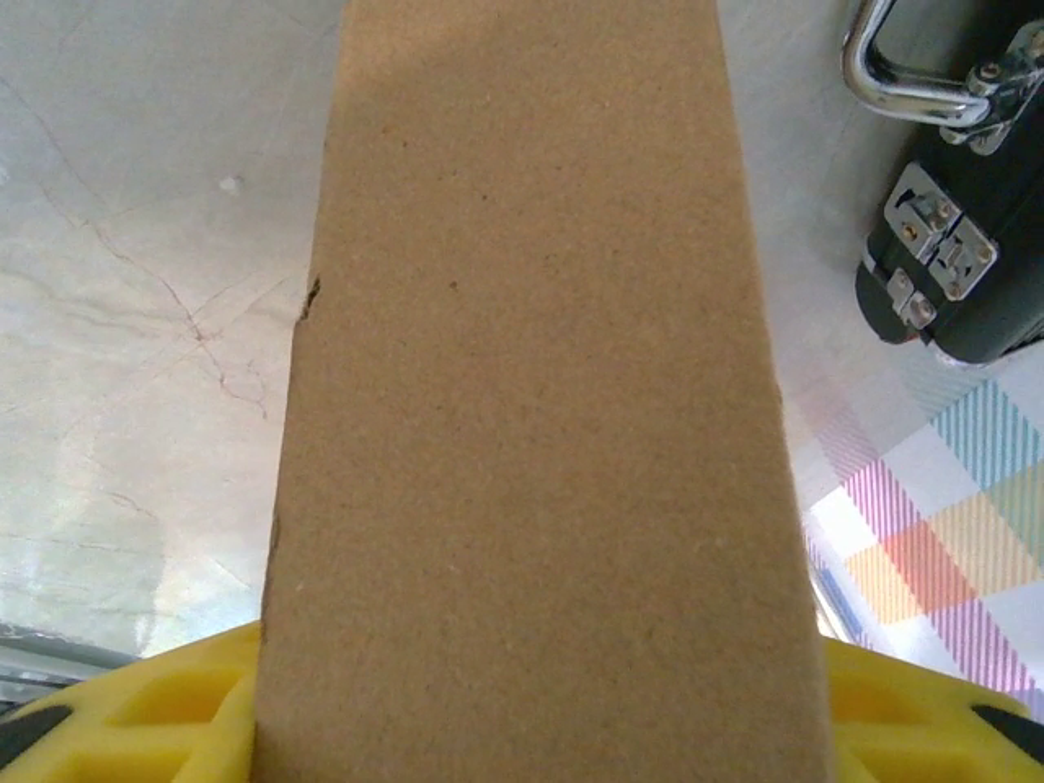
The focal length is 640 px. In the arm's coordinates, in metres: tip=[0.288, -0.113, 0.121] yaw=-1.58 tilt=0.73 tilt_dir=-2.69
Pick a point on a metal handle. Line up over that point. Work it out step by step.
Metal handle: pixel (898, 90)
Where the gripper would land: (330, 150)
Gap right in the picture: about 0.136 m
Gap up in the picture: about -0.008 m (measured parallel to the ground, though from here the point appears above the landing spot)
Picture right, in the arm's axes = (cos(yaw), sin(yaw)) = (cos(-1.58), sin(-1.58)) = (-0.009, -1.000)
Picture up, in the arm's axes = (-sin(yaw), cos(yaw)) = (1.000, -0.009)
Move = gap right * picture right + gap up * picture up = 0.136 * (-0.009, -1.000) + (-0.008) * (1.000, -0.009) = (-0.009, -0.136) m
New position = tip + move = (0.288, -0.113) + (-0.009, -0.136) = (0.279, -0.249) m
Length of the move = sqrt((-0.009)^2 + (-0.136)^2) = 0.136 m
Lined up to begin with (within 0.02 m)? 0.136 >= 0.02, so no
